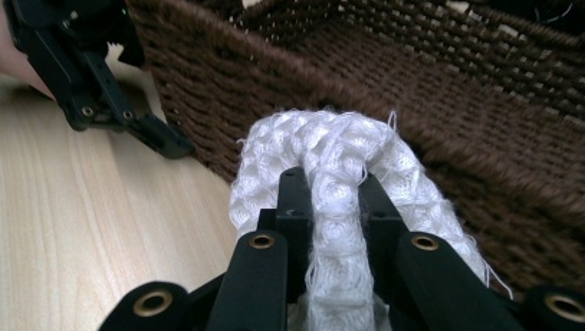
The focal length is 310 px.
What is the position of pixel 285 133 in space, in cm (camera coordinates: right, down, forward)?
(-0.2, -1.0, 10.1)

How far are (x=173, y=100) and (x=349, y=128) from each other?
0.147 meters

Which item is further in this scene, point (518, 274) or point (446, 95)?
point (446, 95)

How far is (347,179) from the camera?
0.087m

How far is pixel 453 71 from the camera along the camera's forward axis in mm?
327

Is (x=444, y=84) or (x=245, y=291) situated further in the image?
(x=444, y=84)

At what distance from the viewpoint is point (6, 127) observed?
24.4 cm

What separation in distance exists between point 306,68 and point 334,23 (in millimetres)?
280

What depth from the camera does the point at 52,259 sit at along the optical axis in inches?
7.28

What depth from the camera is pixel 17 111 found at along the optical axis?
255mm

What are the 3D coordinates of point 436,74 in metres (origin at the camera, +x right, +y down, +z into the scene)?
(0.149, -0.095, 0.322)

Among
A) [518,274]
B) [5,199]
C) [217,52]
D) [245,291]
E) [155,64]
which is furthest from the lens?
[5,199]

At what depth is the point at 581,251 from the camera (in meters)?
0.092

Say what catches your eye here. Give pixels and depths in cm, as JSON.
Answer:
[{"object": "white waffle-weave cloth", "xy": [328, 153], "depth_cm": 8.9}]

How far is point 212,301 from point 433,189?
67 mm

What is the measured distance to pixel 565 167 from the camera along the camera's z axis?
25.6 cm

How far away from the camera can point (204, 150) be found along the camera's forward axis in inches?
8.43

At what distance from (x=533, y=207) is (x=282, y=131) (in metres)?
0.080
